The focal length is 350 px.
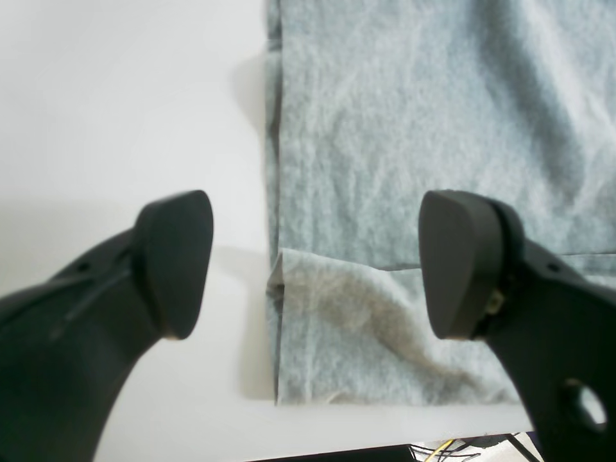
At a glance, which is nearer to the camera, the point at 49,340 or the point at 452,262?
the point at 49,340

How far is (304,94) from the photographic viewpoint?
0.225m

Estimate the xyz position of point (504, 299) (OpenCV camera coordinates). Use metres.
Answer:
(0.044, 0.015, 0.075)

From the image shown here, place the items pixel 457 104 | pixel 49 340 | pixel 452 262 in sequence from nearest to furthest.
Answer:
pixel 49 340 < pixel 452 262 < pixel 457 104

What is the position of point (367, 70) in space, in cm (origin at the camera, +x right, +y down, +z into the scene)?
(3.9, -10.3, 22.3)

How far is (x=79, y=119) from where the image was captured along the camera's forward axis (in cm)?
22.8

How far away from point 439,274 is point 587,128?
0.217m

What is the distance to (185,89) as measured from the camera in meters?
0.227

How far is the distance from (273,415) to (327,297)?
0.089m

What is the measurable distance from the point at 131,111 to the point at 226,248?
0.106m

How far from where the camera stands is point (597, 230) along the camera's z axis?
8.83 inches

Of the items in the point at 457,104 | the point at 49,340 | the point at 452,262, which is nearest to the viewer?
the point at 49,340

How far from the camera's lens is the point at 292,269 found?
0.224 meters

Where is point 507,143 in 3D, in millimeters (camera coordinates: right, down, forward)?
(132, -58, 224)

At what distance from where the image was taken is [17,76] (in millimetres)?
228

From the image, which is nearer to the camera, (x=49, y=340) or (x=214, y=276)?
(x=49, y=340)

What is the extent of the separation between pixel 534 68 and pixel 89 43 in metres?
0.286

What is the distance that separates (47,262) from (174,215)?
198 millimetres

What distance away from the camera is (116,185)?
0.230 meters

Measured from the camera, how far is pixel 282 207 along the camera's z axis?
227mm

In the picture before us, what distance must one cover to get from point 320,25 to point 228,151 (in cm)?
9.9

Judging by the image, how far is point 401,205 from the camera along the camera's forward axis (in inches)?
8.91

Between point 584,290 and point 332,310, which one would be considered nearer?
point 584,290
